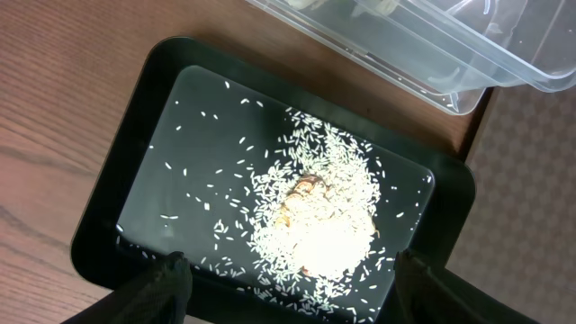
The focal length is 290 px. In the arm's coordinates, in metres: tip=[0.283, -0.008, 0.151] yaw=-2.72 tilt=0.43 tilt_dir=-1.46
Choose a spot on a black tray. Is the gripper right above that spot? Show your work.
Black tray: pixel (186, 71)
Spot straight below the gripper: (263, 192)
Offset right in the image ≈ -0.062 m
Offset up in the image ≈ 0.100 m
Image right, in the arm's axes = (cos(yaw), sin(yaw)) = (cos(-2.72), sin(-2.72)) = (-0.912, -0.409)
Image up, in the arm's axes = (-sin(yaw), cos(yaw)) = (0.409, -0.912)
Move = offset right × image right + offset up × image up = -0.062 × (-0.912, -0.409) + 0.100 × (0.409, -0.912) = (0.097, -0.066) m
Target = tip + move = (0.283, -0.008) + (0.097, -0.066) = (0.380, -0.074) m
Length of the move = √(0.097² + (-0.066)²) = 0.117 m
Lined up (within 0.02 m)? 0.117 ≥ 0.02, so no
